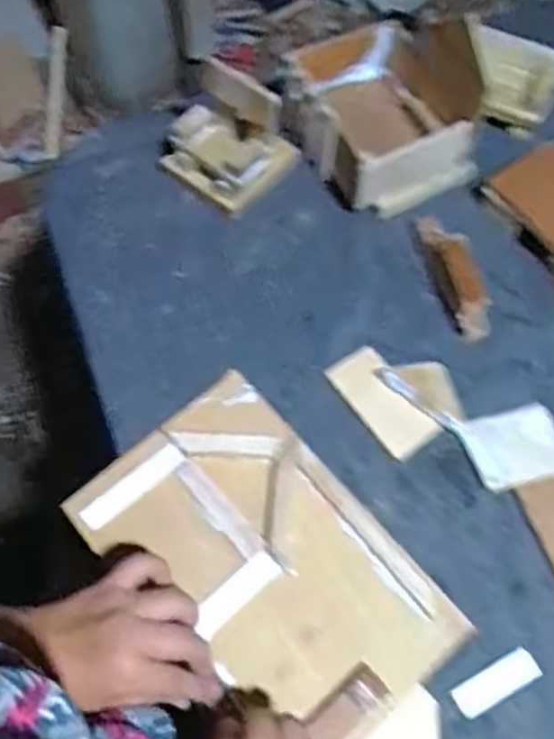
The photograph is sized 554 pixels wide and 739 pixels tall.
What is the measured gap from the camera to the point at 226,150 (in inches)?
24.75

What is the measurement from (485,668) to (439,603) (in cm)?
4.8

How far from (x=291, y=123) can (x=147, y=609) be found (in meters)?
0.442

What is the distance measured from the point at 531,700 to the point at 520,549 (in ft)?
0.326

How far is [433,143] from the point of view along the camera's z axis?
2.014 feet

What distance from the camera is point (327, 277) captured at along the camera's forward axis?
0.632m

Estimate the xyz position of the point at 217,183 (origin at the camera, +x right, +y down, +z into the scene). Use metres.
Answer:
(-0.053, -0.166, 0.635)

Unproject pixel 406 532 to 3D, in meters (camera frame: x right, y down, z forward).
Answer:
(0.094, 0.119, 0.534)

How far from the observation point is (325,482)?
53.6 cm

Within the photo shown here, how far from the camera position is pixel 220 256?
640mm

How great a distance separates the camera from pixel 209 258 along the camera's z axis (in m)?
0.640

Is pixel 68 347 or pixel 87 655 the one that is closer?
pixel 87 655

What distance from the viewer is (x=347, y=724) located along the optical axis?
468 millimetres

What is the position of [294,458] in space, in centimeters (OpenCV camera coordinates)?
(1.2, 6.6, 53.7)

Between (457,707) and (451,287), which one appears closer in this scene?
(457,707)

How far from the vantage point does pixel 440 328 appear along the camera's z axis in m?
0.604

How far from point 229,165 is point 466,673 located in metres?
0.439

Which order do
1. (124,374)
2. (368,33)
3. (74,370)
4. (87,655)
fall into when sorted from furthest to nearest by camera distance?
1. (74,370)
2. (368,33)
3. (124,374)
4. (87,655)

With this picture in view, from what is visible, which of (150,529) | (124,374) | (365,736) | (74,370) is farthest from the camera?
(74,370)

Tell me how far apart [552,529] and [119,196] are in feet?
1.492

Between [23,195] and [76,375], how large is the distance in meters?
0.433

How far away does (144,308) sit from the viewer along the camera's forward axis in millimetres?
606

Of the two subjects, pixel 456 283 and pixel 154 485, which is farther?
pixel 456 283
